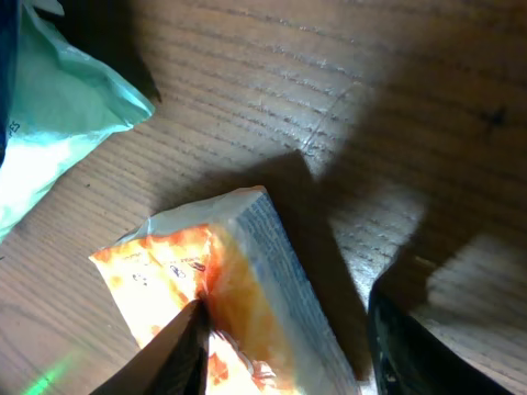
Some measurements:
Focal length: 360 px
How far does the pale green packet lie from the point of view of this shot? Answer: roughly 9.0 cm
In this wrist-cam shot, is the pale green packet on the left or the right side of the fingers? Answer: left
